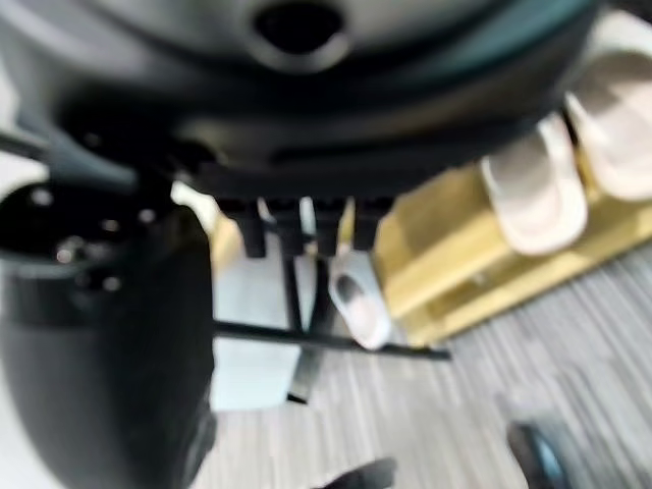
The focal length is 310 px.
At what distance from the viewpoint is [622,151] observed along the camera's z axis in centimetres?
30.8

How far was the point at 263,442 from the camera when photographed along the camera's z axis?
1.306 m

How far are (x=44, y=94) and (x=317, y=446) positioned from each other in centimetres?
118.6

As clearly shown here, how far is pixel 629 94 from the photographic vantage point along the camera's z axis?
30.5 cm

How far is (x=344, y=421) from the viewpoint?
948mm

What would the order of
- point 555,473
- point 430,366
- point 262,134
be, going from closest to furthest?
1. point 262,134
2. point 555,473
3. point 430,366

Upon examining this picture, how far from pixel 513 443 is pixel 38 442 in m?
0.707

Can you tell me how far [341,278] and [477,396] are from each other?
0.387 metres

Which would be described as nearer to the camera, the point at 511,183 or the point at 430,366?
the point at 511,183

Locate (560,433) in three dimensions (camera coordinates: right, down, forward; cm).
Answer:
(41.0, 31.6, 53.3)

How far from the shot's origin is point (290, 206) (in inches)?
4.11

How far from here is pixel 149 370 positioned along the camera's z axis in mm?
63

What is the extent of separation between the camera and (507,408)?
1.978 ft

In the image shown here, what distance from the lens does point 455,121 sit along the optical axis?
52 mm

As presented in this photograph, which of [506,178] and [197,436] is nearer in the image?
[197,436]

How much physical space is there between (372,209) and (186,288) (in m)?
0.063

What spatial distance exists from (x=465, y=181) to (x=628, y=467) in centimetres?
50.7

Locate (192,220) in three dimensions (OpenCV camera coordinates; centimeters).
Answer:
(-3.0, -0.7, 6.9)

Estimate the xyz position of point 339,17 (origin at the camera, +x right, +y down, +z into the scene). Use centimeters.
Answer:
(0.2, -3.1, 4.0)

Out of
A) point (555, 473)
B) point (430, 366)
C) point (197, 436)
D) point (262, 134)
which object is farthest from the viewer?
point (430, 366)

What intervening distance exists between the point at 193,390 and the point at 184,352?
12mm

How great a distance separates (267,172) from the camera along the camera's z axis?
0.206 ft

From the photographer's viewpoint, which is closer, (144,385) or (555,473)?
(144,385)
